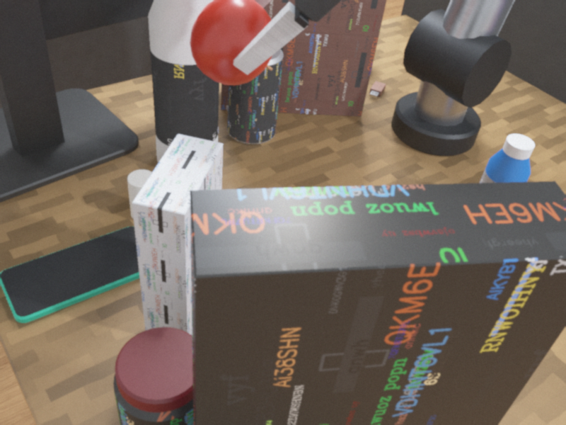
For the USB stick seen at column 377, row 89 versus the phone seen at column 71, row 275, closer to the camera is the phone.
The distance between the camera and the box seen at column 172, row 229 comes out to 43.2 centimeters.
Seen from the camera, the jar seen at column 155, row 378 lies at a depth of 39.1 centimeters.
From the look of it, point column 513, row 70 is 99.6 centimeters from the camera.
The camera is separated from point column 426, row 213 by 26.5 centimeters.
Of point column 504, row 159 and point column 157, row 245, the one sitting further away is point column 504, row 159.
From where the picture was taken, point column 224, row 374 is about 27.3 centimeters away.
